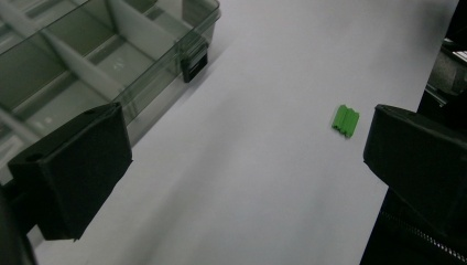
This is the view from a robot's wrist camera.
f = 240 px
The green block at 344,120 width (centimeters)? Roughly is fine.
2
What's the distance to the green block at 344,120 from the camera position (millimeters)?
206
